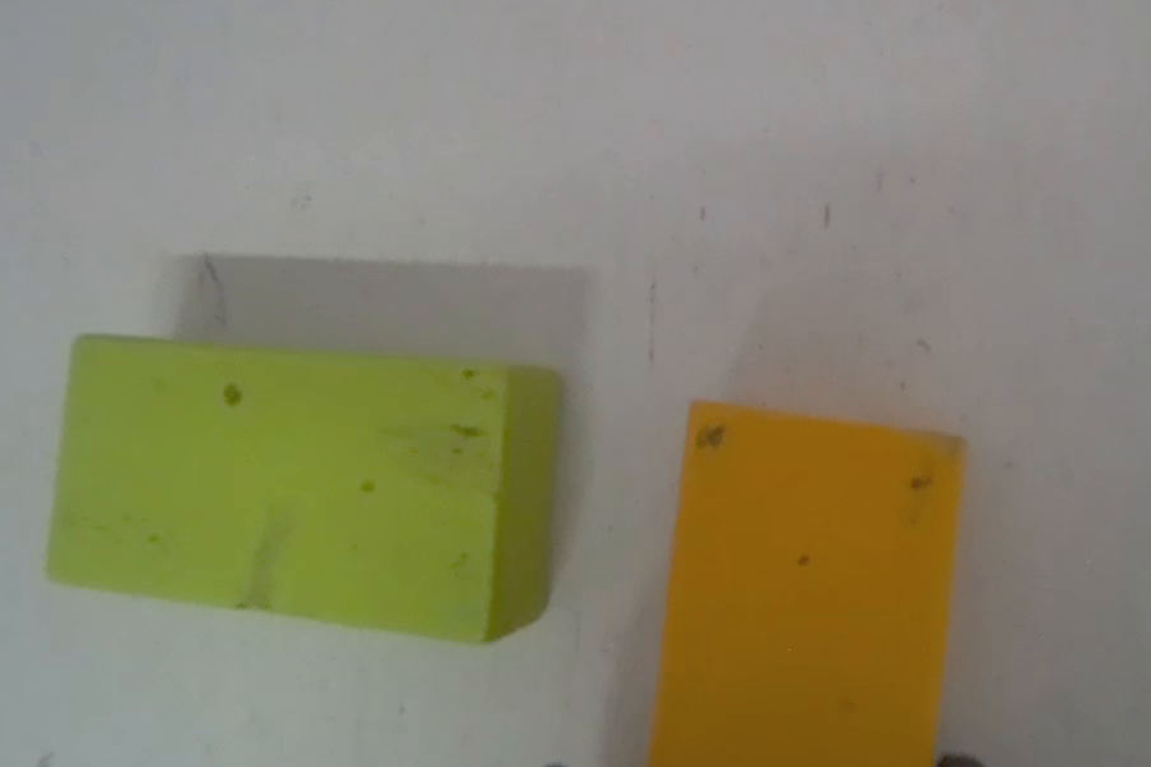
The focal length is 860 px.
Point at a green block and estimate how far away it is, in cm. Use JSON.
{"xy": [332, 488], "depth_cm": 9.6}
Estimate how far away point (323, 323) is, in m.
0.113
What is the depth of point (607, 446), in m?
0.104
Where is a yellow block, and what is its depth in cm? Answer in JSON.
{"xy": [818, 508], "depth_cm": 8.6}
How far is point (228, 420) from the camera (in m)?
0.099
